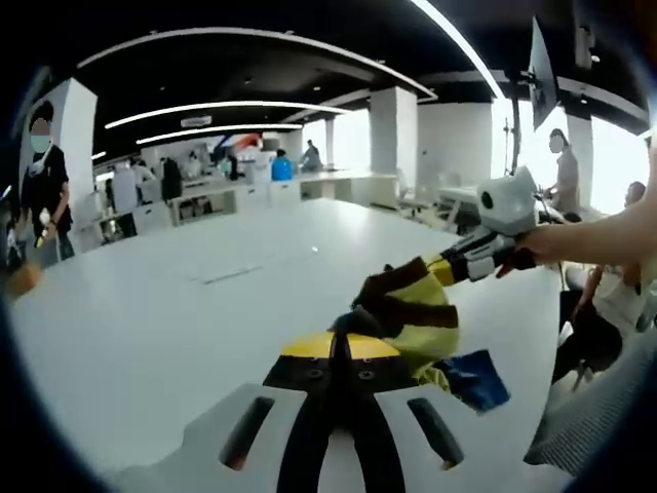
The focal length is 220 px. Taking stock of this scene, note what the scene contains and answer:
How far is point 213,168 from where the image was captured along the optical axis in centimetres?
481.1

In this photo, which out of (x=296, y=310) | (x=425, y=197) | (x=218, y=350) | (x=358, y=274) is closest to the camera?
(x=218, y=350)

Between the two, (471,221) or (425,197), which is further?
(425,197)

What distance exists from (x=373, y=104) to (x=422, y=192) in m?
2.15

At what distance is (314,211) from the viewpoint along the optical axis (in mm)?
982

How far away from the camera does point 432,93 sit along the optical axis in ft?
11.22

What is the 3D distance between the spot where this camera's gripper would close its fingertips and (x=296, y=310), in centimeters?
23.3

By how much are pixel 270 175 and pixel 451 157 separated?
3.55 metres

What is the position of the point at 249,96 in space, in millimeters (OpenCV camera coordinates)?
(-1854, -3131, 3584)

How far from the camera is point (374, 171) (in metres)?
4.23

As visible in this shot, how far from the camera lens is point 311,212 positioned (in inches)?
38.00

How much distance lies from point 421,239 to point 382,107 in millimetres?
4031

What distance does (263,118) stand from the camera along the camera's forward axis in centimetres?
526.0

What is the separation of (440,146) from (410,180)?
1.06 metres

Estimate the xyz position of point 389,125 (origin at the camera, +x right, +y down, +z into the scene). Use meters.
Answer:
(0.992, -2.230, 3.626)

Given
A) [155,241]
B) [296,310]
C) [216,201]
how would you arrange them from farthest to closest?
1. [216,201]
2. [155,241]
3. [296,310]

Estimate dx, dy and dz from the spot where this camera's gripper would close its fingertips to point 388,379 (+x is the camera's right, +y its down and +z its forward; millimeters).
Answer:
(22, 1, -55)

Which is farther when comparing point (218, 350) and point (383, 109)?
point (383, 109)

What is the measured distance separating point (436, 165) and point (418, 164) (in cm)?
44.1

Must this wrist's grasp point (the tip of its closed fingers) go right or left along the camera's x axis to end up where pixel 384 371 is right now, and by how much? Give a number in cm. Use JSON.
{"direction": "right", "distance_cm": 2.1}

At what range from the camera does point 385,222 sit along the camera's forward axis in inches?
31.81

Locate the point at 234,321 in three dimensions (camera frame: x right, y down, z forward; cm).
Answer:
(-16.3, 12.4, 30.3)

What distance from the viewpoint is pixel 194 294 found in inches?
14.20

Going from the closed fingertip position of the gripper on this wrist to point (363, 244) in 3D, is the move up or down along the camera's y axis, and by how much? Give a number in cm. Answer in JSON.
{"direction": "up", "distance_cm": 4.7}

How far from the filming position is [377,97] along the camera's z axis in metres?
3.60

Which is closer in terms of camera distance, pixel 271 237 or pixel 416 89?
pixel 271 237

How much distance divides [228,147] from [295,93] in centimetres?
242.2
